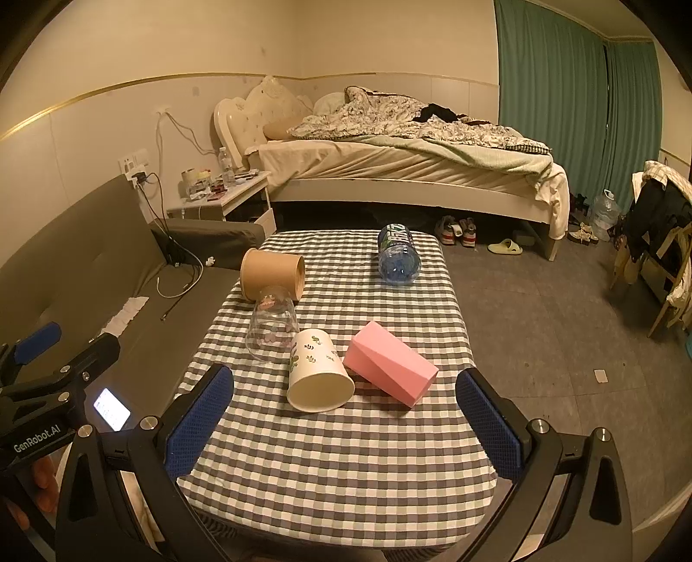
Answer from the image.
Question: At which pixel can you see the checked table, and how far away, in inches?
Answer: (328, 466), 9.2 inches

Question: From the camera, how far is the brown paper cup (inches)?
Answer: 15.3 inches

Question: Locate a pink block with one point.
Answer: (388, 366)

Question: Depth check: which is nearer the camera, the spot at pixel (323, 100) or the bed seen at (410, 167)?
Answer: the bed seen at (410, 167)

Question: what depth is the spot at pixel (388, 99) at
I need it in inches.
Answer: 63.8 inches

